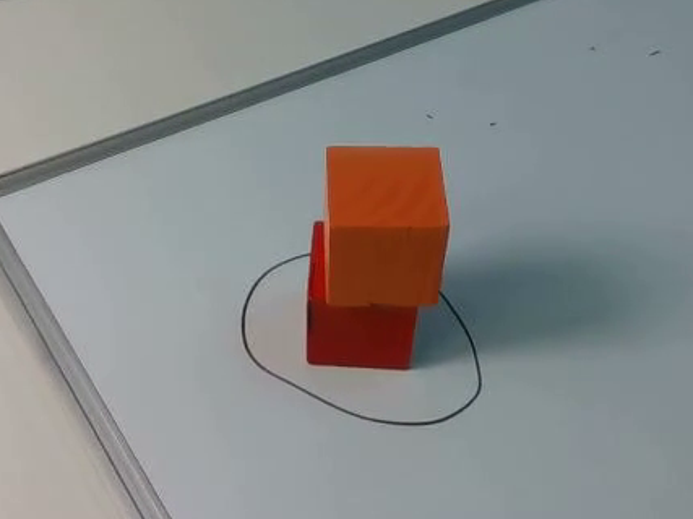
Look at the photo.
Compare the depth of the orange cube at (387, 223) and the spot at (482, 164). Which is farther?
the spot at (482, 164)
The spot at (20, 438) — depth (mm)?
449 mm
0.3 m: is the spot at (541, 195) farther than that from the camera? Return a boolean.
true
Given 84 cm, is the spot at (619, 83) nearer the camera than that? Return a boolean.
true
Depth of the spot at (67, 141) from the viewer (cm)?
60.4 cm
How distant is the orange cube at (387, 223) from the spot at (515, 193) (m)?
0.185 m
